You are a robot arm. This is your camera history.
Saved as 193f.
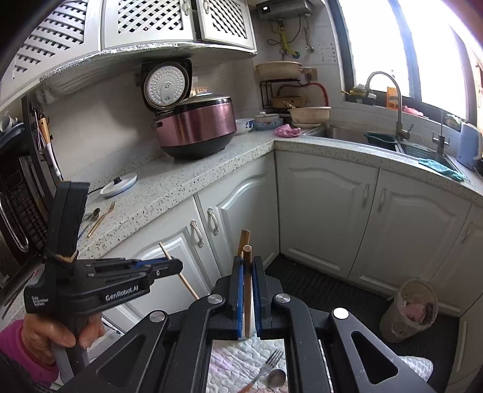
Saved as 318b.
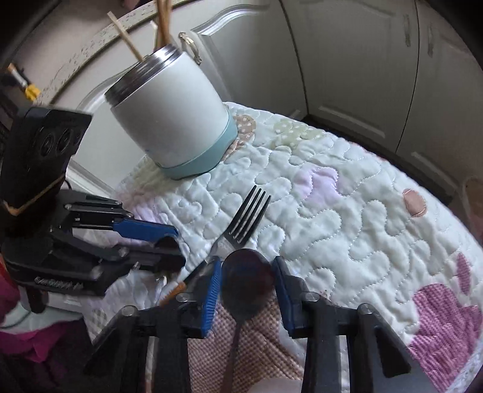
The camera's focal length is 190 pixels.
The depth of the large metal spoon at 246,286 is 11.8 cm.
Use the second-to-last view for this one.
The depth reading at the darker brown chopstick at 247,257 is 11.9 cm.
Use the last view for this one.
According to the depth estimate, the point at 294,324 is 6.4 cm from the camera.
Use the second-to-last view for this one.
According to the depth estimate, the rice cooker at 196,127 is 53.8 cm from the camera.
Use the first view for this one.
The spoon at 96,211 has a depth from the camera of 40.0 cm.
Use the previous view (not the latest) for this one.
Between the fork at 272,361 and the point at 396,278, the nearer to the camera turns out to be the fork at 272,361.
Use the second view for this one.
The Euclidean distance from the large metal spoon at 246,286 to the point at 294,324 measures 5.7 cm.
